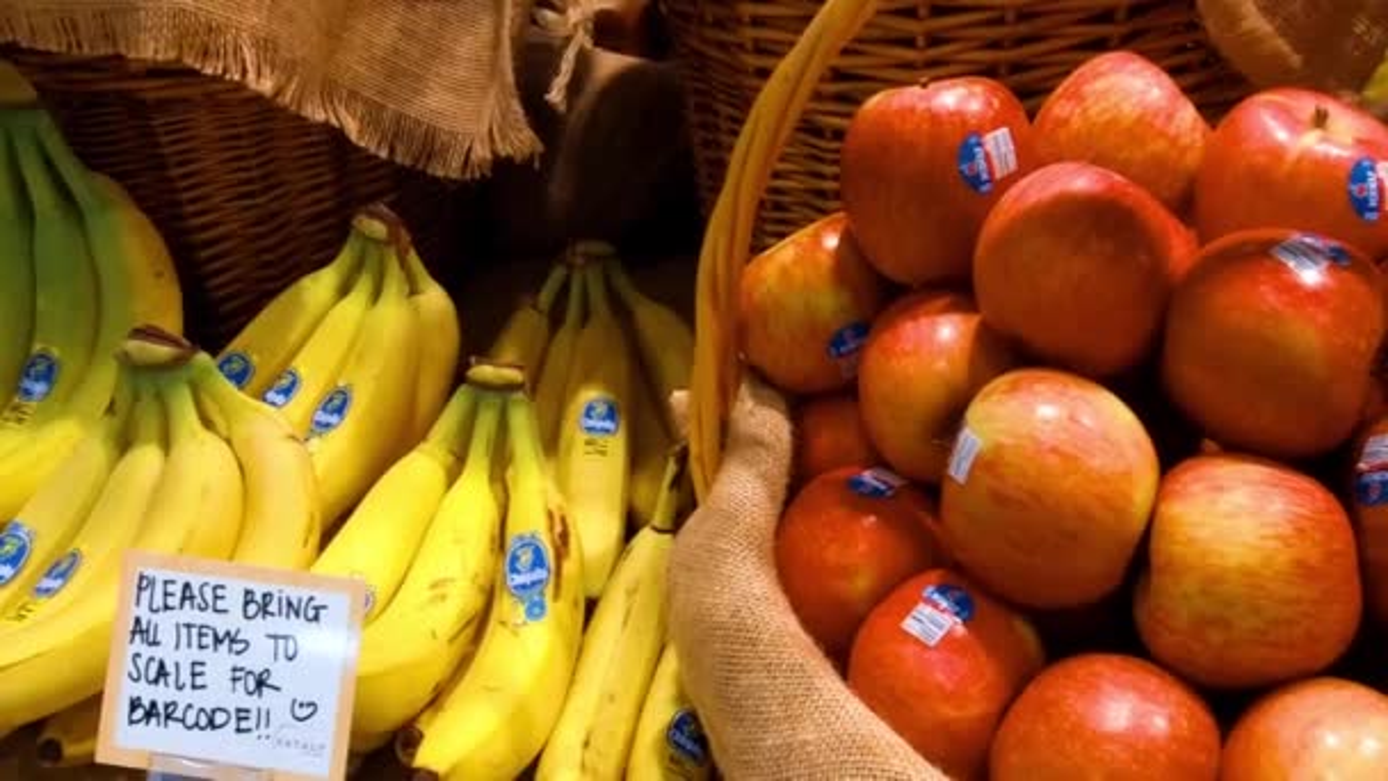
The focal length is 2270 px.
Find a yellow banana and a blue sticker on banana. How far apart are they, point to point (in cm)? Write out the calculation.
Yellow banana: pixel (434, 592), depth ≈ 92.6 cm
Blue sticker on banana: pixel (528, 574), depth ≈ 94.6 cm
Difference in the image plane ≈ 3.7 cm
Depth difference = 94.6 - 92.6 = 2.0 cm
Total distance = sqrt(difference in the image plane^2 + depth difference^2) = sqrt(3.7^2 + 2.0^2) = 4.2 cm
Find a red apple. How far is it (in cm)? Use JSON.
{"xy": [1048, 489], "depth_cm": 77.3}
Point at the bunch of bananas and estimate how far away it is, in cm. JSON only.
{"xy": [601, 393], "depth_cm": 107.0}
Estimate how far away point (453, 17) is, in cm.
104.7
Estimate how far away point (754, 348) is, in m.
0.912
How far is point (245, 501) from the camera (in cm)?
95.5
